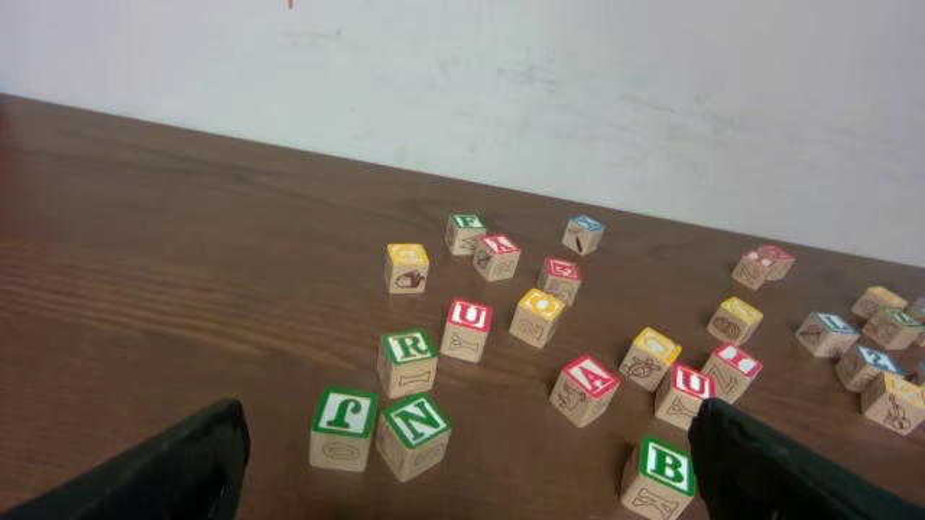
**Question:** The green-edged block seen at (344,416) sideways from the fingers: how far in cm? Roughly is fine.
**Answer:** 6 cm left

**Question:** How far does the yellow block seen at (651,340) sit to either side of the jaws in cm? Roughly is fine.
**Answer:** 14 cm right

**Question:** What distance along the pointing axis separates the jaws from the green-edged block seen at (344,416) in cm? Roughly is fine.
**Answer:** roughly 11 cm

**Question:** After going 50 cm forward, am I still short of the yellow block seen at (651,340)? (yes/no)
**Answer:** no

